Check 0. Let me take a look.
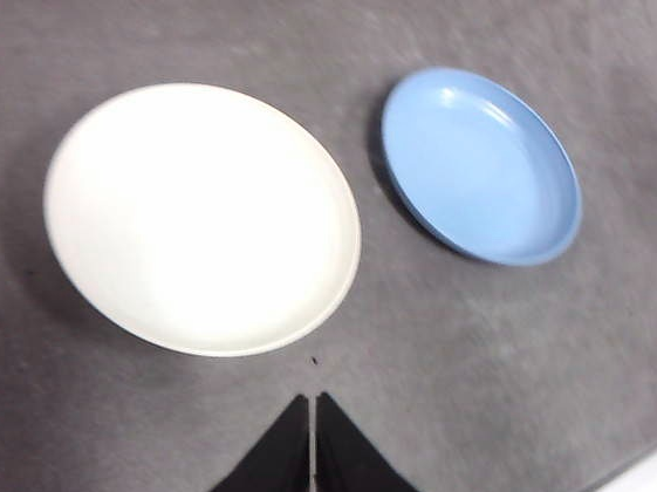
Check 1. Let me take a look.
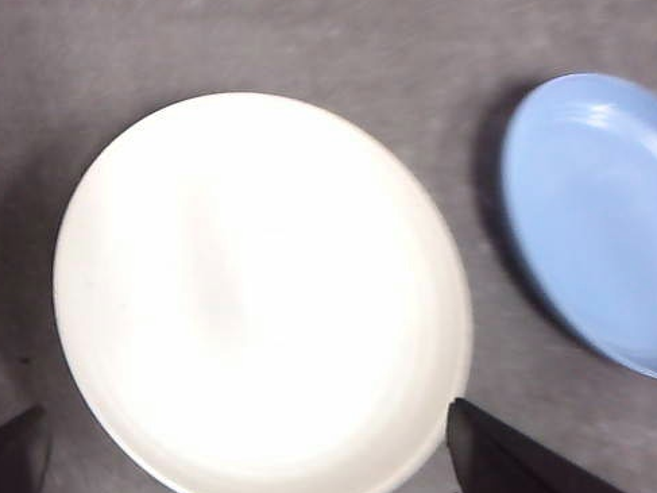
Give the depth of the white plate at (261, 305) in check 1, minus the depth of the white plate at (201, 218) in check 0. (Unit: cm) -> -6.0 centimeters.
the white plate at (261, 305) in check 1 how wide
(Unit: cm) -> Approx. 20.2 centimeters.
